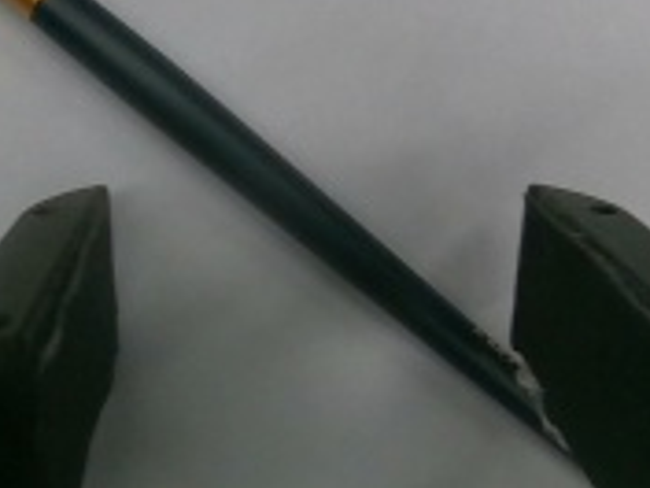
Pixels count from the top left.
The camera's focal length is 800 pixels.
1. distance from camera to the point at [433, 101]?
11.5 cm.
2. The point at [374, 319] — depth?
11.2 cm.
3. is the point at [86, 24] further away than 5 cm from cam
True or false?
True.
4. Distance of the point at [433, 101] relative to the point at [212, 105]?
3.2 cm.
